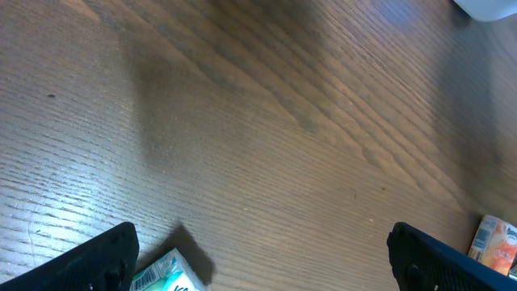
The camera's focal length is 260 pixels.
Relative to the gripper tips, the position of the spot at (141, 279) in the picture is lower.
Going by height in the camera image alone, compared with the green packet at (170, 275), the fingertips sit higher.
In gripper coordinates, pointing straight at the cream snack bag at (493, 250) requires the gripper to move down.
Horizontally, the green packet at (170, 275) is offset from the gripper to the left.
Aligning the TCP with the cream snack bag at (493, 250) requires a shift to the right.
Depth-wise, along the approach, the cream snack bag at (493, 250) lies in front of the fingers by 0.173 m.
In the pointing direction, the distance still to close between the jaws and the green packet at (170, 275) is 0.048 m.
